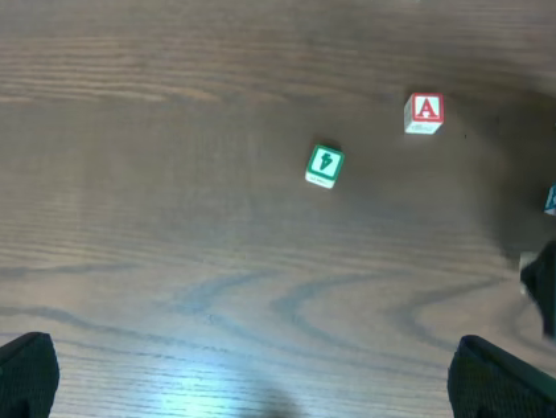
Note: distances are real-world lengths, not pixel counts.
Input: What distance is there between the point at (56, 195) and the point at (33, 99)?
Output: 11.9 centimetres.
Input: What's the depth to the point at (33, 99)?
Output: 47.1 centimetres.
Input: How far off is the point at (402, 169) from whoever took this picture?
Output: 44.5 centimetres.
